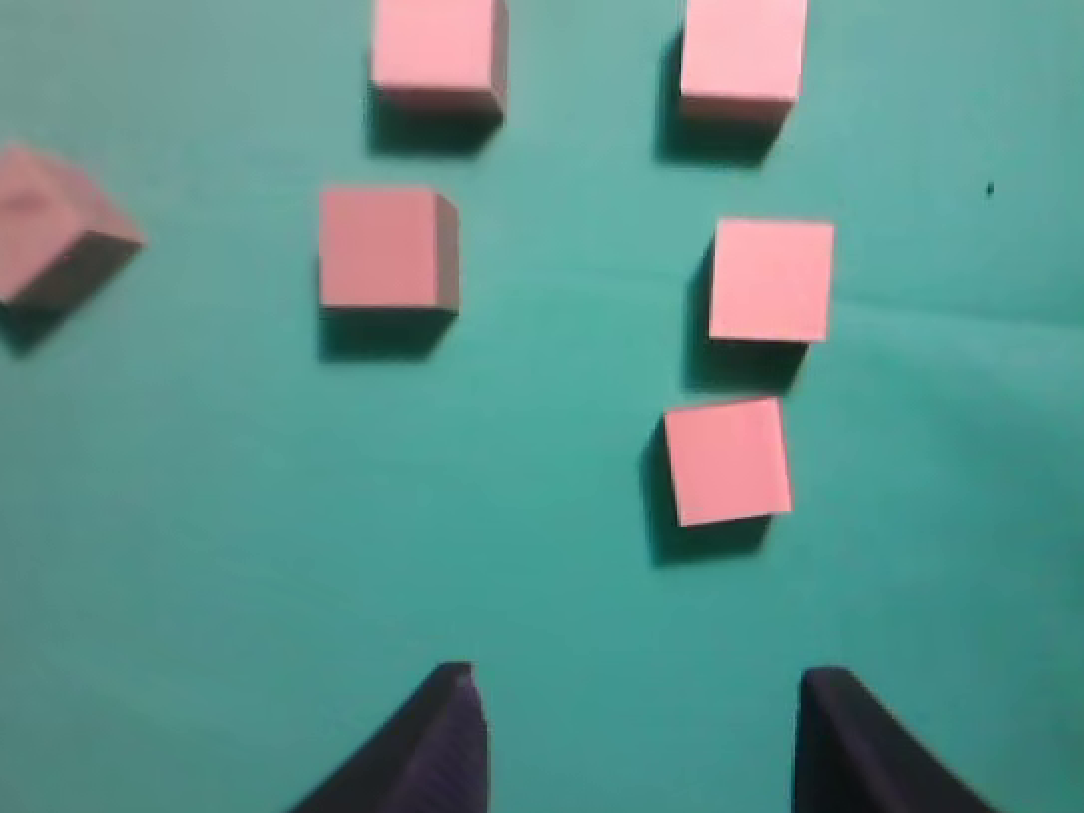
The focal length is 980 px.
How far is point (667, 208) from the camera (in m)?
0.275
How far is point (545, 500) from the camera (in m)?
0.280
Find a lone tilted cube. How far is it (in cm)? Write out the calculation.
Position in the image: (50, 222)
Edges: (71, 166), (71, 306)
Span in the image = 306 − 166 = 140 px
Actual span ≈ 3.8 cm
Depth = focal length × actual span ÷ span in the image = 980 × 3.8 ÷ 140 = 26.6 cm
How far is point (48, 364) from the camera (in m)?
0.280
